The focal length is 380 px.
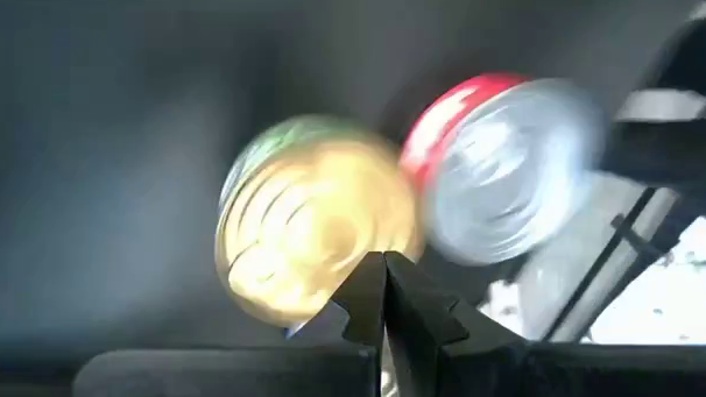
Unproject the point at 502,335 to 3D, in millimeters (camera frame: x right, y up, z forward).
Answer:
(24, -22, 60)

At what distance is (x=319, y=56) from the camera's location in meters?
0.160

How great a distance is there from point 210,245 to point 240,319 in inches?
2.02

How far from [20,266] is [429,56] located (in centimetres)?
20.1

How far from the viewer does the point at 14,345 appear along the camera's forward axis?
0.173m

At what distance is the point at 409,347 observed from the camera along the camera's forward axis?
0.076 m

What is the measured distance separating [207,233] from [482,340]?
14.9 centimetres

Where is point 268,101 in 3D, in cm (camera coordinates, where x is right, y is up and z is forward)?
(-3.6, 4.1, 16.1)

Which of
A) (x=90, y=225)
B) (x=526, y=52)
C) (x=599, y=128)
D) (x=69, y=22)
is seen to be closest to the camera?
(x=69, y=22)

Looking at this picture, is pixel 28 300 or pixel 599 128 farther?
pixel 599 128

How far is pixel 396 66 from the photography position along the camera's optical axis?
17.1cm

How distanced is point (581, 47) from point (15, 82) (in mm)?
250

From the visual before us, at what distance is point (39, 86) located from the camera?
0.442 feet

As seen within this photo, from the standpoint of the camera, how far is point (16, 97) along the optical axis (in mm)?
134

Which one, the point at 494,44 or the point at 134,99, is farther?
the point at 494,44

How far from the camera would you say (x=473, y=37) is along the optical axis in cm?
17.6

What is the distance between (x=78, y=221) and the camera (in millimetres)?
159

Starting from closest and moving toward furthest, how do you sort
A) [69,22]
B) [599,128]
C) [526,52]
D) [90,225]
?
[69,22] < [90,225] < [526,52] < [599,128]

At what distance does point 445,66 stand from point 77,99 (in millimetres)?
153

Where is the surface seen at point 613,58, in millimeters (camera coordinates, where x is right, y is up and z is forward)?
(142, 76, 205)

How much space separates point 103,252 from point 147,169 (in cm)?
4.5

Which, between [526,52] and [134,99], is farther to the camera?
[526,52]

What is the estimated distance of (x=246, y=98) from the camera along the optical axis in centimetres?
15.8
